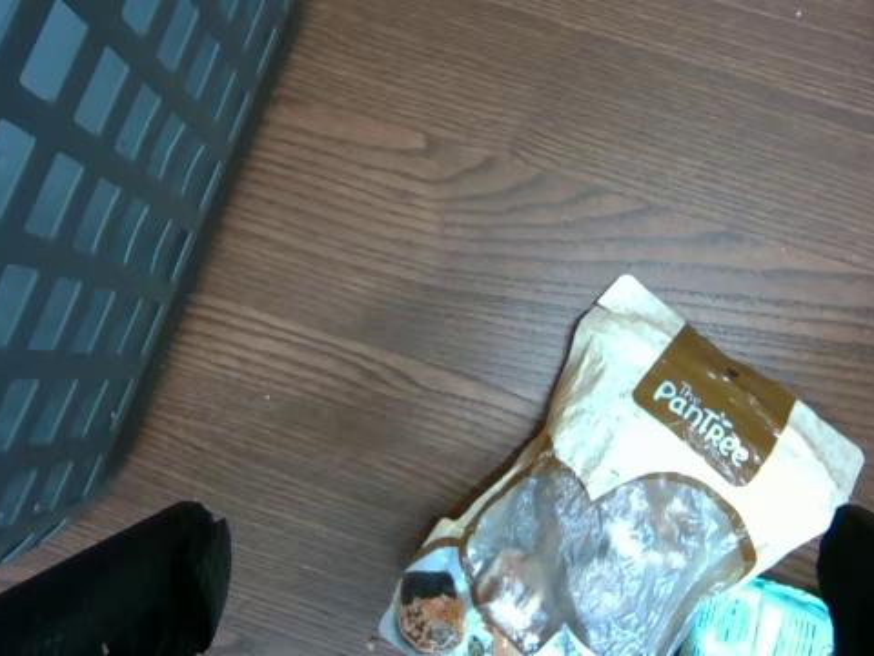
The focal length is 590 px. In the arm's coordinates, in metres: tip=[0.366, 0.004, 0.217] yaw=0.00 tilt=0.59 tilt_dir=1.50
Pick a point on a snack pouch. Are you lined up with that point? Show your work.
Snack pouch: pixel (681, 474)
Going straight down, the gripper lands at: (482, 446)
Gap right in the picture ≈ 0.095 m
Gap up in the picture ≈ -0.010 m
Picture right, in the arm's axes = (cos(yaw), sin(yaw)) = (cos(0.00), sin(0.00)) = (1.000, 0.000)
Picture up, in the arm's axes = (-sin(yaw), cos(yaw)) = (0.000, 1.000)
Move = gap right × picture right + gap up × picture up = 0.095 × (1.000, 0.000) + (-0.010) × (0.000, 1.000) = (0.095, -0.010) m
Goal = tip + move = (0.366, 0.004) + (0.095, -0.010) = (0.461, -0.006) m
Length of the move = √(0.095² + (-0.010)²) = 0.096 m
Lined up (within 0.02 m)? 0.096 ≥ 0.02, so no
